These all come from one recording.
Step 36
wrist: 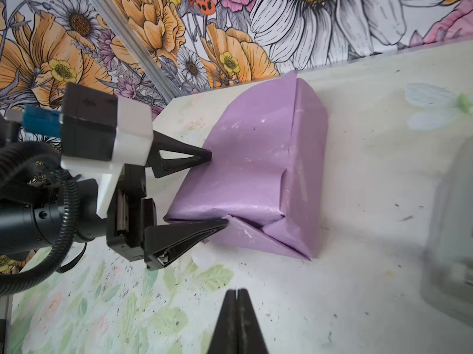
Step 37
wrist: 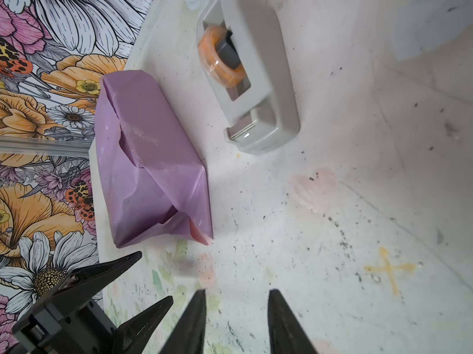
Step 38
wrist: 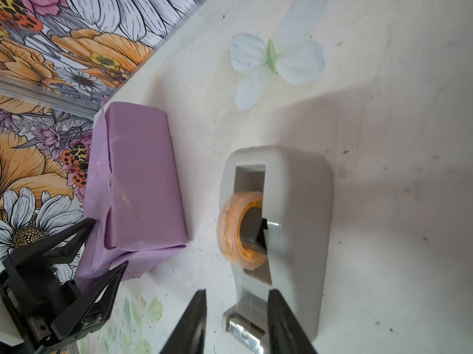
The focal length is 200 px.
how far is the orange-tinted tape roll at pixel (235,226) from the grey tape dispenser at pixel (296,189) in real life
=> around 3.7 cm
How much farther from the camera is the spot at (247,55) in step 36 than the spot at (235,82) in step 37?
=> 35.0 cm
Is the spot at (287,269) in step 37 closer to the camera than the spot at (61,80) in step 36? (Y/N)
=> Y
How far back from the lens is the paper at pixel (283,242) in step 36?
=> around 18.0 cm
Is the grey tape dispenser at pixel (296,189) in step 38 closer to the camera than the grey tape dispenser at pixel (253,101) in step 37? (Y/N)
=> Y
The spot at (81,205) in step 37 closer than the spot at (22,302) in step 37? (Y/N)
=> N
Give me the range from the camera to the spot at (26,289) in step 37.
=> around 60.0 cm
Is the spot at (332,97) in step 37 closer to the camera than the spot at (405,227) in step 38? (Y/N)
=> N
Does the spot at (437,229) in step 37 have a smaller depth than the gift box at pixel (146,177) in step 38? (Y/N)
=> Y
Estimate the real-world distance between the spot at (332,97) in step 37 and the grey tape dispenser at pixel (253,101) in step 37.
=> around 5.8 cm
